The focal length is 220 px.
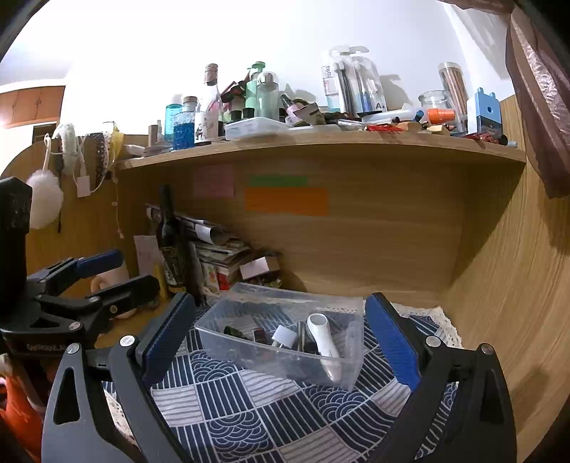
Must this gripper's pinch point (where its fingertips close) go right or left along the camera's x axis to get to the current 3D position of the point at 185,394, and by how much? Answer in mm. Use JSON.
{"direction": "left", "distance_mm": 139}

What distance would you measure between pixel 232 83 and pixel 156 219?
37.3 cm

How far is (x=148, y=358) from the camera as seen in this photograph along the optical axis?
6.1 cm

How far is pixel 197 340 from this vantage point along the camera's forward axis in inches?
14.15

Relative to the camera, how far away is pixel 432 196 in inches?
14.24

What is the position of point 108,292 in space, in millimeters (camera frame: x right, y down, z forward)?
(-104, 34, 101)

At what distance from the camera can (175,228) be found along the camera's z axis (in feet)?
1.400

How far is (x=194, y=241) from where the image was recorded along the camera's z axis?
0.493m

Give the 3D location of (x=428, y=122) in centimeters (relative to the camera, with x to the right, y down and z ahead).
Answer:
(17.7, -13.5, 19.0)

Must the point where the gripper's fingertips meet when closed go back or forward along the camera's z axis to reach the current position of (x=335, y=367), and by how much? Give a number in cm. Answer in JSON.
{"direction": "forward", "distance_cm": 11.3}

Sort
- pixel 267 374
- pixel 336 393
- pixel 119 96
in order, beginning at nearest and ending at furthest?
pixel 336 393, pixel 267 374, pixel 119 96

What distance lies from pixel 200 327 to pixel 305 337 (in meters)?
0.187

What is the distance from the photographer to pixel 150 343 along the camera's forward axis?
0.067 metres

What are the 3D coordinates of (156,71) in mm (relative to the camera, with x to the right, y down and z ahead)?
(-452, -610, 545)

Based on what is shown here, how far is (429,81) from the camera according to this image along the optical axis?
0.972ft

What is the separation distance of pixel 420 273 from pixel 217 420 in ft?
1.553

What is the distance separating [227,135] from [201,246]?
0.302 metres

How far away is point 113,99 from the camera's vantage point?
0.627 meters

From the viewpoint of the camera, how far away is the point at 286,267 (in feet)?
1.760

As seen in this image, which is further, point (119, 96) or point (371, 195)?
point (119, 96)

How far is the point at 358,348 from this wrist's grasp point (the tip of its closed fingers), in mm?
199

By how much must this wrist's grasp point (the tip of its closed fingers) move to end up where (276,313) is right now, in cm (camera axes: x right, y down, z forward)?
(-0.6, 12.7, 32.0)

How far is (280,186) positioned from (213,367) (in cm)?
38.9

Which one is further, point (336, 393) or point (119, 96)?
point (119, 96)

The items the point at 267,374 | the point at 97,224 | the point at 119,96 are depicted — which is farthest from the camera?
the point at 119,96

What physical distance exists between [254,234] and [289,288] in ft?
0.527

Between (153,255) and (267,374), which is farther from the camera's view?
(153,255)
